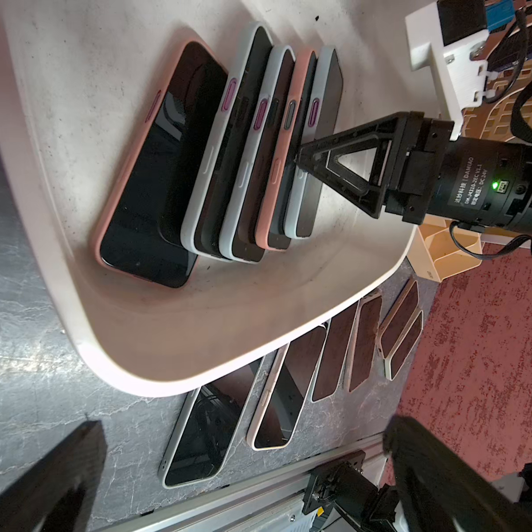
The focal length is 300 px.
**Question:** gripper has to go left to reach the pink-cased phone @ x=302, y=58?
[A] No
[B] Yes
**Answer:** A

**Question:** Determine the axial distance between the fingertips and the white storage box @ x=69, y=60.
[A] 271 mm
[B] 124 mm
[C] 1287 mm
[D] 591 mm
**Answer:** B

**Question:** The white storage box — how much sideways and how much up or down to line up?
[A] right 95 mm, then down 107 mm
[B] right 95 mm, then up 107 mm
[C] left 95 mm, then down 107 mm
[D] left 95 mm, then up 107 mm
**Answer:** D

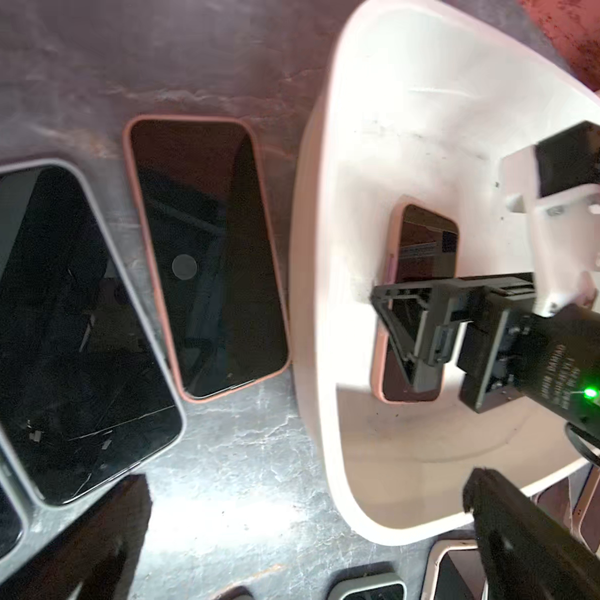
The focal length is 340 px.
**Question:** gripper has to go left to reach the white storage box @ x=439, y=96?
[A] Yes
[B] No
**Answer:** B

**Question:** Determine the axial distance between the fingertips and the white storage box @ x=439, y=96.
[A] 956 mm
[B] 363 mm
[C] 589 mm
[D] 223 mm
**Answer:** D

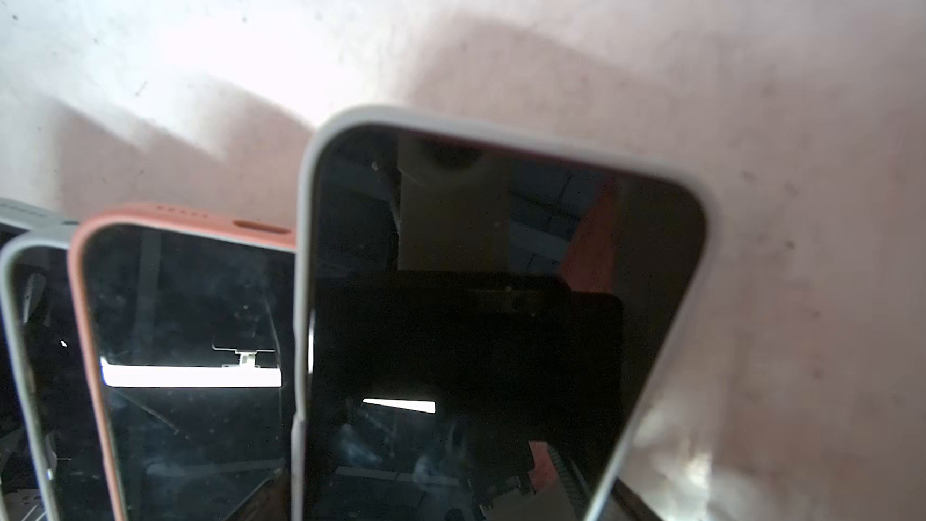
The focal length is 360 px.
**Question:** gripper has to go left to reach the pink-cased phone @ x=146, y=214?
[A] No
[B] Yes
**Answer:** B

**Question:** Determine the axial distance between the fingertips and the pink-cased phone @ x=146, y=214.
[A] 55 mm
[B] 15 mm
[C] 105 mm
[D] 28 mm
**Answer:** B

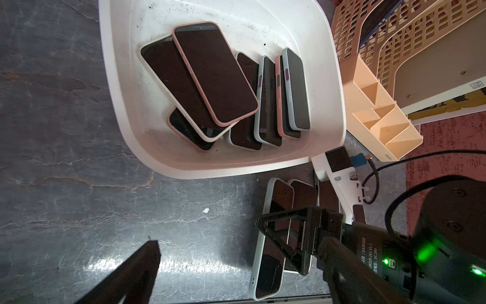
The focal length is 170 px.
**Question:** gripper has to go left to reach the pink-cased phone @ x=223, y=124?
[A] No
[B] Yes
**Answer:** B

**Question:** Determine the axial distance between the fingertips and the pink-cased phone @ x=223, y=124.
[A] 155 mm
[B] 302 mm
**Answer:** A

